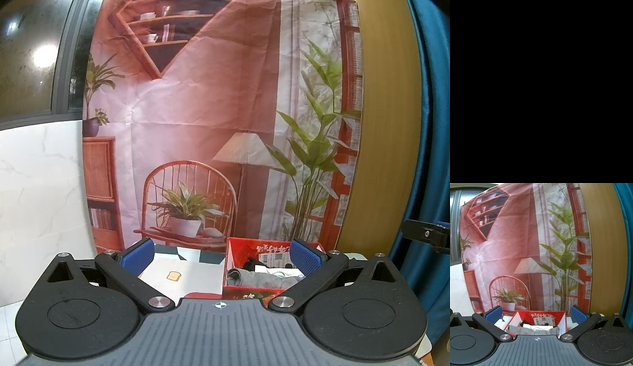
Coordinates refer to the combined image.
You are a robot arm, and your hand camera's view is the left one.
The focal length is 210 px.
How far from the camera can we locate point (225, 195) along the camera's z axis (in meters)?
0.860

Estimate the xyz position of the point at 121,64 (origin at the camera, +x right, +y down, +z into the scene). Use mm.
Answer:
(-448, -556, 745)

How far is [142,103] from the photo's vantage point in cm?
78.7

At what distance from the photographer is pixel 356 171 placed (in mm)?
778

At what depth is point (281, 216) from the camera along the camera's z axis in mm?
868

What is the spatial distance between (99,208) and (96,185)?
11.6 cm

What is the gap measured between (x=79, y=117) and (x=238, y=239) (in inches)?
42.97

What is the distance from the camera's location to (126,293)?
0.064 metres

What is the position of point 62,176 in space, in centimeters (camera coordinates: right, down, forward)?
(-88.6, -6.6, 92.7)

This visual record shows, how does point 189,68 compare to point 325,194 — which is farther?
point 325,194

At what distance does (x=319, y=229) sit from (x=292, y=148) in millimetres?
385

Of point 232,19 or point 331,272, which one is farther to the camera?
point 232,19

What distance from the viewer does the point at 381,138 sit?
673mm

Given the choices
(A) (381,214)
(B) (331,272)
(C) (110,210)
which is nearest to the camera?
(B) (331,272)

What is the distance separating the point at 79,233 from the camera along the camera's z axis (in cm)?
105.7

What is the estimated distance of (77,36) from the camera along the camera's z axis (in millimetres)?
847

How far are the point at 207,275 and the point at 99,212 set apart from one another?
0.669 meters
